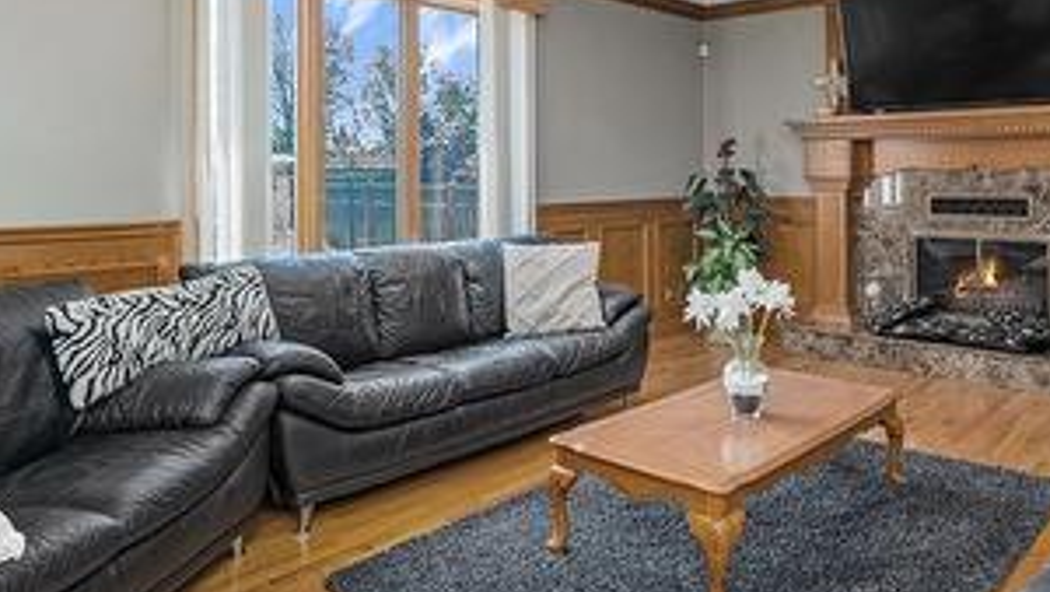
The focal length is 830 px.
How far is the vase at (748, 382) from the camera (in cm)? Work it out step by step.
Opposite edges: (744, 355), (744, 418)
Actual size ≈ 22.9 cm
Apparent size = 418 − 355 = 63 px
Distance = focal length × actual size ÷ apparent size = 830 × 22.9 ÷ 63 = 301.7 cm
